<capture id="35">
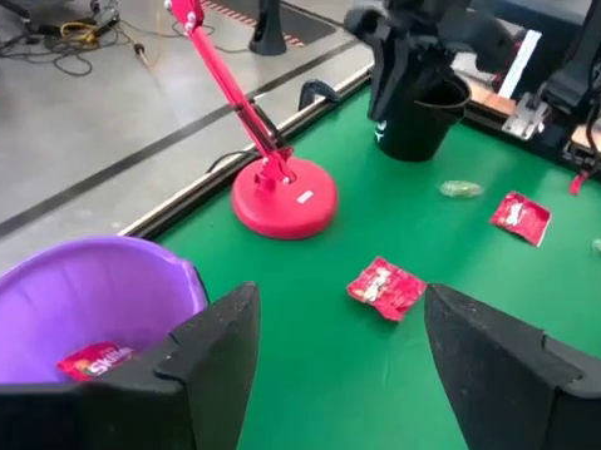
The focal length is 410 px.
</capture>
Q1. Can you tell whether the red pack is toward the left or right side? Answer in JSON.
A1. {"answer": "left"}

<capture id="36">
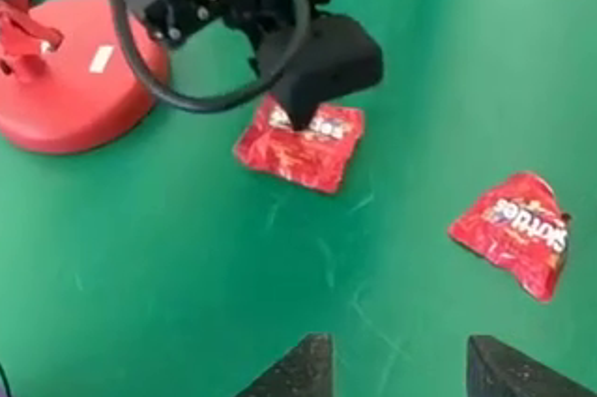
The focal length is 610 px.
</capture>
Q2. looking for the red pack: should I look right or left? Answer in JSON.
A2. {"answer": "right"}

